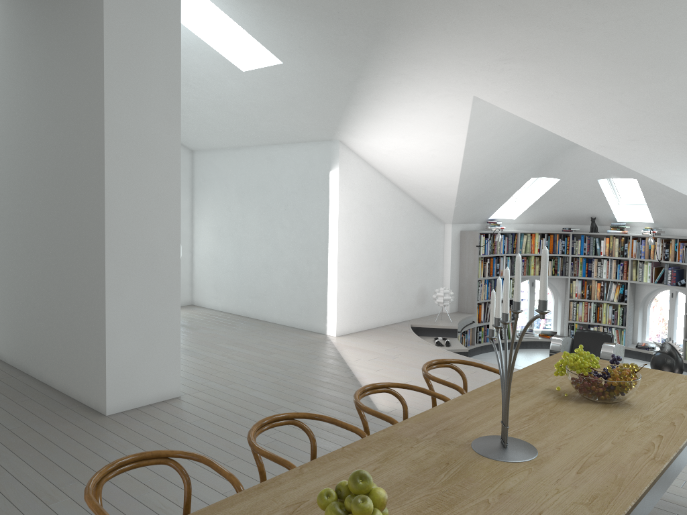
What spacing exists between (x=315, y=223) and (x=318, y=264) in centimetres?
56

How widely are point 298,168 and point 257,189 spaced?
93 cm

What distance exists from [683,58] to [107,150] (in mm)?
4522

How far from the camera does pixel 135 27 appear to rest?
492cm

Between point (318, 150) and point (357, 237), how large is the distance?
1297 millimetres

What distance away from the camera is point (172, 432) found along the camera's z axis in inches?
180

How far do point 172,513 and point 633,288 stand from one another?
349 inches

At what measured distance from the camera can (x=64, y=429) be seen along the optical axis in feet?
15.1

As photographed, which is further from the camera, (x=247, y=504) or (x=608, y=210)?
(x=608, y=210)

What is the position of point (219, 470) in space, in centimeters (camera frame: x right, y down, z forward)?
(-51, 94, 242)

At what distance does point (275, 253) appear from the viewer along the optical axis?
28.6 ft

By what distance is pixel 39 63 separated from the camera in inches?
219

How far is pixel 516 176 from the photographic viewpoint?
8.77 m

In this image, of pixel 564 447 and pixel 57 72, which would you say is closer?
pixel 564 447

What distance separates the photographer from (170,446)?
4330mm

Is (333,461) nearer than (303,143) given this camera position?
Yes

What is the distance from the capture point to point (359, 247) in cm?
822

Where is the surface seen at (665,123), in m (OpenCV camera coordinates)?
(2.89, -1.04, 5.33)

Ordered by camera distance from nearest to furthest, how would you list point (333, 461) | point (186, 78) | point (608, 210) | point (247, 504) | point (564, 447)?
point (247, 504)
point (333, 461)
point (564, 447)
point (186, 78)
point (608, 210)

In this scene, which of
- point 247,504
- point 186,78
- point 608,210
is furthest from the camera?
point 608,210

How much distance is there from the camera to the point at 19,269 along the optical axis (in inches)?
239

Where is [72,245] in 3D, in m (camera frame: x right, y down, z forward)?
(-2.38, 0.05, 5.23)

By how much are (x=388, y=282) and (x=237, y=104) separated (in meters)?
3.31
